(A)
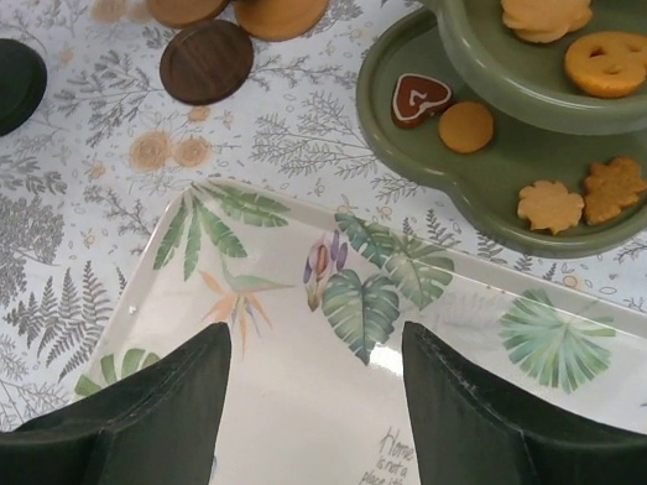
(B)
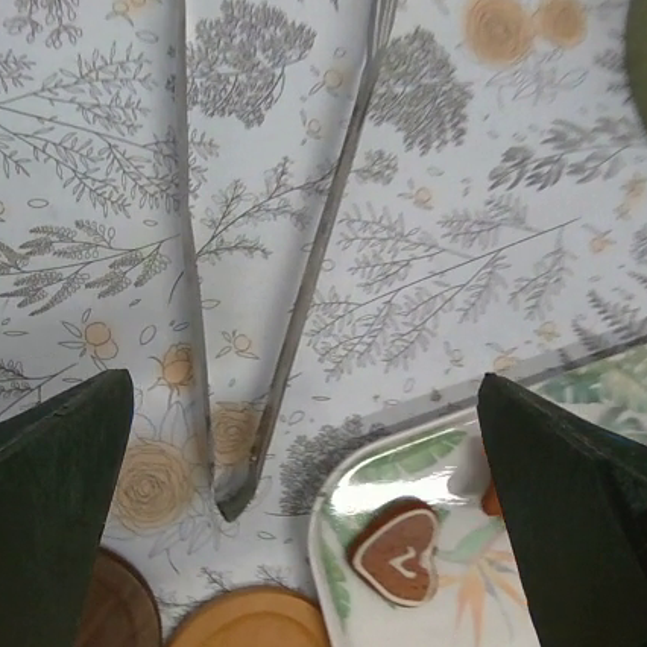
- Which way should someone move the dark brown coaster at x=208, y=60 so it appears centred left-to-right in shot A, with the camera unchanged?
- right
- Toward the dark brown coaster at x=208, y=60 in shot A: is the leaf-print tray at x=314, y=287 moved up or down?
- up
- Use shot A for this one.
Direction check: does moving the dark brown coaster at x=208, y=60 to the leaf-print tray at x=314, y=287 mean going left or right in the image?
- right
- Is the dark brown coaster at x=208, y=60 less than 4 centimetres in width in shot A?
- no
